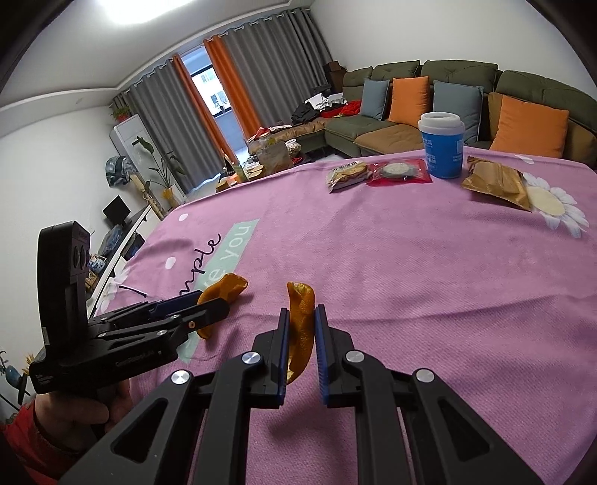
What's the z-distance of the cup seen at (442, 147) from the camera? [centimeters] 20.1 cm.
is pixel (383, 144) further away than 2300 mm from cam Nope.
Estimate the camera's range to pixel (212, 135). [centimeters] 302.8 cm.
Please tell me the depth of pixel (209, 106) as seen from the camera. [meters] 2.829 m.
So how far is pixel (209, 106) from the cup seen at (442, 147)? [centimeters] 382.6 cm.
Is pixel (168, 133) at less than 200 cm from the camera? Nope.
